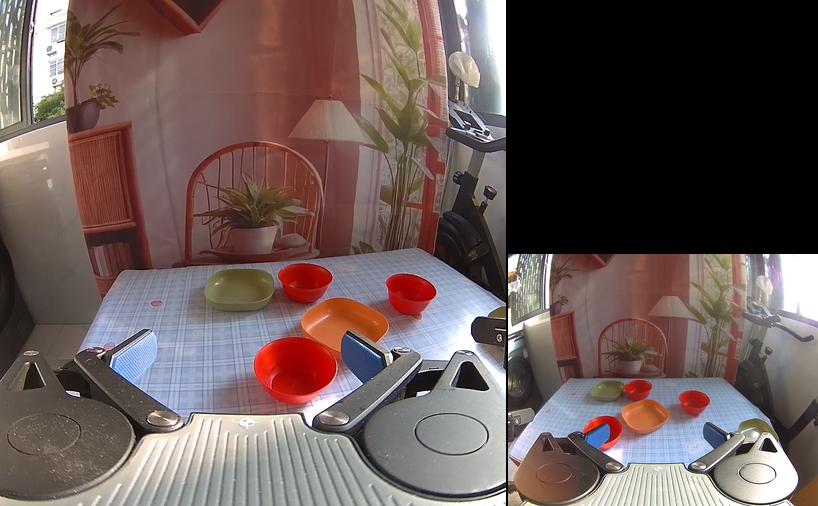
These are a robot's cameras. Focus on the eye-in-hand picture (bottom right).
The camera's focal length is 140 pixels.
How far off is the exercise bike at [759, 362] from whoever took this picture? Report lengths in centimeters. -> about 75.9 cm
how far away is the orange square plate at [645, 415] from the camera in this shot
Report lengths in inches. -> about 19.8 in
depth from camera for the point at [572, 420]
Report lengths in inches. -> about 18.5 in
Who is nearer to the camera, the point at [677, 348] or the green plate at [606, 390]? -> the green plate at [606, 390]
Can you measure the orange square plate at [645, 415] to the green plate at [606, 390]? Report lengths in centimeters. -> about 26.0 cm
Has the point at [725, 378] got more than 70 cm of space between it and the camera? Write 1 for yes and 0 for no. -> 1
